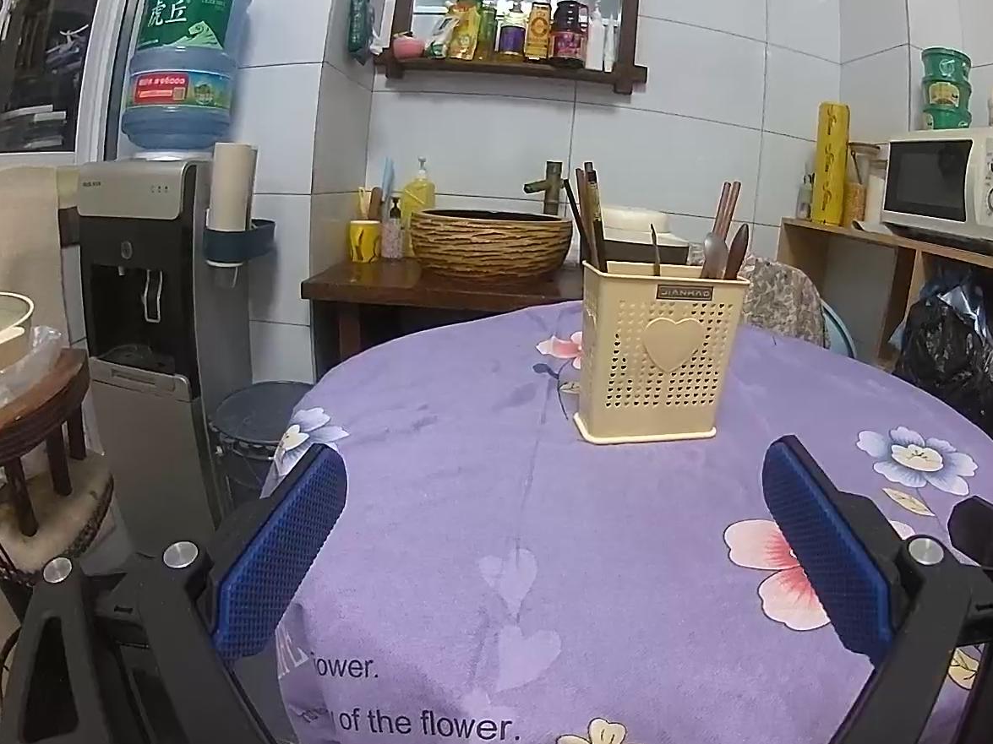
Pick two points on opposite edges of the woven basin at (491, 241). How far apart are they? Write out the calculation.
Physical size ≈ 14.4 cm
Opposite edges: (488, 280), (491, 212)
Size in pixels = √((491 - 488)² + (280 - 212)²) = 68 px
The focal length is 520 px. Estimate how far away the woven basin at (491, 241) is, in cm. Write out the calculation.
Distance from the camera = focal length · physical size / size in pixels = 520 · 14.4 / 68 = 110.1 cm
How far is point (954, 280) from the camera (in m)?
0.851
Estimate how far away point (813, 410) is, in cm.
53.6
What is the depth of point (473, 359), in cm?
62.7
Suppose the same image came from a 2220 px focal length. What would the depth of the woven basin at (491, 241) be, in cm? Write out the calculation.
Distance from the camera = focal length · physical size / size in pixels = 2220 · 14.4 / 68 = 470.1 cm
